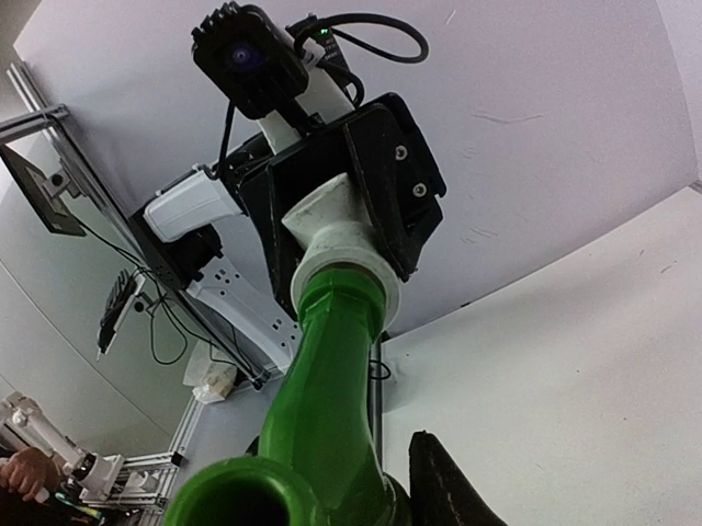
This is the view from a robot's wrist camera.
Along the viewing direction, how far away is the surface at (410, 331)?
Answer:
70.5 centimeters
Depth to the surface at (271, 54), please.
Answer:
14.2 centimeters
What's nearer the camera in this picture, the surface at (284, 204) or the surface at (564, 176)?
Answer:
The surface at (284, 204)
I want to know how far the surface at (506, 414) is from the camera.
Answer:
44.8 centimeters
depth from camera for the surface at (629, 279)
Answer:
47.6 centimeters
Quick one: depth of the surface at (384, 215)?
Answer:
13.1 centimeters
